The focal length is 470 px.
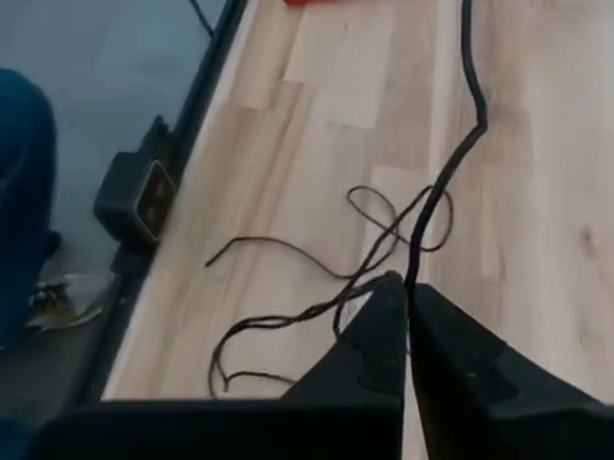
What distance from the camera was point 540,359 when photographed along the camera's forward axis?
0.978 feet

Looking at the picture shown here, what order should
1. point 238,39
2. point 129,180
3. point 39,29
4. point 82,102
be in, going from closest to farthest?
point 129,180 < point 238,39 < point 82,102 < point 39,29

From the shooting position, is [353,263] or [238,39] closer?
[353,263]

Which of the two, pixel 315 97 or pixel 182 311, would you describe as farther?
pixel 315 97

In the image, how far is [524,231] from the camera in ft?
1.120

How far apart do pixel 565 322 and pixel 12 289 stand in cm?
84.1

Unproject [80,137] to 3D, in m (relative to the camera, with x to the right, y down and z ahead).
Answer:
(-0.590, -0.246, 1.309)

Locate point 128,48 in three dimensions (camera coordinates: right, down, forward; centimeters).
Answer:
(-52.6, -54.2, 145.8)

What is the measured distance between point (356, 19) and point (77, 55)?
1263 mm

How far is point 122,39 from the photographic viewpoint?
1472 mm

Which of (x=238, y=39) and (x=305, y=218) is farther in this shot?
(x=238, y=39)

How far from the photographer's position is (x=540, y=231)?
341mm

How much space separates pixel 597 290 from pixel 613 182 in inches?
4.09

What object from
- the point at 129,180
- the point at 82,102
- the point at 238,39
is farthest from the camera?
the point at 82,102

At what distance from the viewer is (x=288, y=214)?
1.144 ft

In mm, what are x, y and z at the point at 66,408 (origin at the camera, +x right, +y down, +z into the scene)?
(-138, 103, 291)

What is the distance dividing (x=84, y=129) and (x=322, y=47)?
3.548 feet

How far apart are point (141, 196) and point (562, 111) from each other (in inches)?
13.94

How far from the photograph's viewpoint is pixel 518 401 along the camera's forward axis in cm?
5.5

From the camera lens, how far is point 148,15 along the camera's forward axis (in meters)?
1.522

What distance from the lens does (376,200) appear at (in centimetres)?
35.4

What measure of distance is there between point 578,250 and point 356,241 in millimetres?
169

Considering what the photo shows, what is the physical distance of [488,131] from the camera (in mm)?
385
